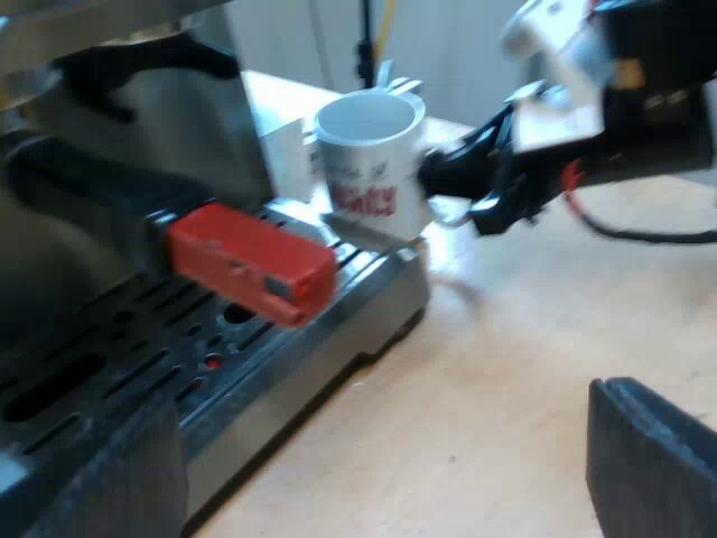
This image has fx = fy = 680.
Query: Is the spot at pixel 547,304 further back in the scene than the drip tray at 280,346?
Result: yes
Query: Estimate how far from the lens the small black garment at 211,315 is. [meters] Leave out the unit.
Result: no small black garment in this image
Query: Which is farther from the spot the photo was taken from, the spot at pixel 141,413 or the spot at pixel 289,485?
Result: spot at pixel 289,485
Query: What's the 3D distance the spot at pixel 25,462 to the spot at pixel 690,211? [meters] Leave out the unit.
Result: 0.520
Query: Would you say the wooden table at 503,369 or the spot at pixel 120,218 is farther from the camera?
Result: wooden table at 503,369
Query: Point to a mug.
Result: 369,157
